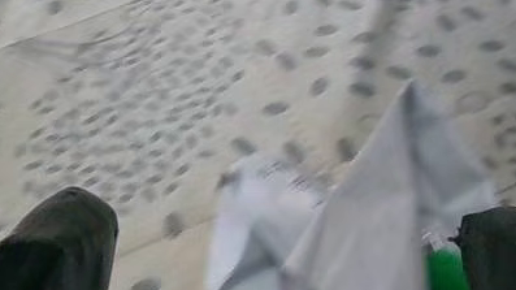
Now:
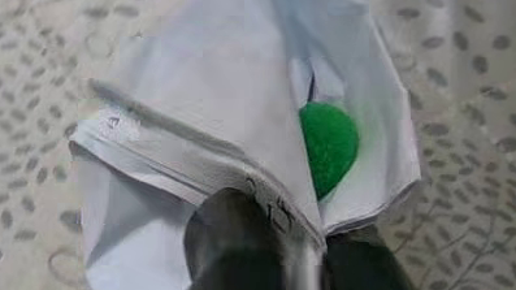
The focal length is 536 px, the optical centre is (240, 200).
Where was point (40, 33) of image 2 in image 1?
[212, 0]
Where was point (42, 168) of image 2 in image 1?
[217, 105]
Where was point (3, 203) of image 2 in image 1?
[188, 130]
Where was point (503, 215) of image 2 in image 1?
out of view
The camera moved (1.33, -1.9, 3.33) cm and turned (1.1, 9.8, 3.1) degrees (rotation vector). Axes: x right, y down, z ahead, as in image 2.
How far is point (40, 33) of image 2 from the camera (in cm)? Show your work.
Same point in image 1: (212, 0)
Lens distortion: small
Without the rotation = (212, 0) rotated by (-1.1, -9.8, -3.1) degrees = (108, 11)
Shift in x = 108 - 40 = 68 px
Pixels from centre = 108 - 240 = -132 px
Depth = (focal length · move right - pixels from centre · move ahead) / shift = (536 · 1.33 - (-132) · 3.33) / 68 = (712.88 - (-439.56)) / 68 = 1152.44 / 68 = 16.9 cm
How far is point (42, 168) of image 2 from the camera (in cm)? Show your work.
Same point in image 1: (217, 105)
Lens distortion: small
Without the rotation = (217, 105) rotated by (-1.1, -9.8, -3.1) degrees = (119, 117)
Shift in x = 119 - 42 = 77 px
Pixels from centre = 119 - 240 = -121 px
Depth = (focal length · move right - pixels from centre · move ahead) / shift = (536 · 1.33 - (-121) · 3.33) / 77 = (712.88 - (-402.93)) / 77 = 1115.81 / 77 = 14.5 cm
